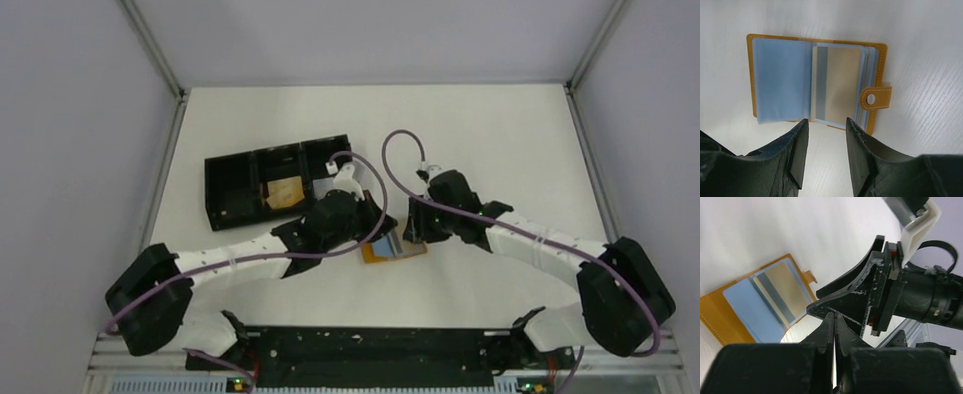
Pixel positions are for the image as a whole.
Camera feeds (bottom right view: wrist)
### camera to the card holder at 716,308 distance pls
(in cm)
around 19.5 centimetres

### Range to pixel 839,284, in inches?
around 8.8 inches

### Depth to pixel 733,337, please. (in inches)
around 8.1 inches

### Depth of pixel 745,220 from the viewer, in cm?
around 22.4 centimetres

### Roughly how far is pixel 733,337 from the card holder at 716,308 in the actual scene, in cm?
around 4.3 centimetres

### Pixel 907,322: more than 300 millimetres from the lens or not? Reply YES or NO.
YES

